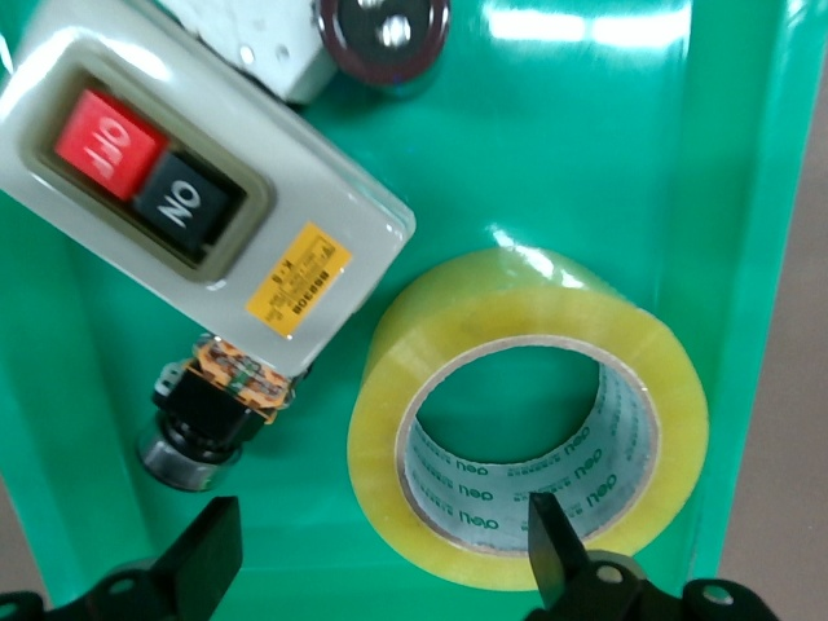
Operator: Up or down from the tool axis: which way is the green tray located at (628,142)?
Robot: Up.
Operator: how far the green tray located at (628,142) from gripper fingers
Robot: 143 mm.
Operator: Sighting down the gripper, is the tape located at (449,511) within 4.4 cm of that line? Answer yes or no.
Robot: Yes.
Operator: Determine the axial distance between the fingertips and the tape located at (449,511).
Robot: 11 mm.
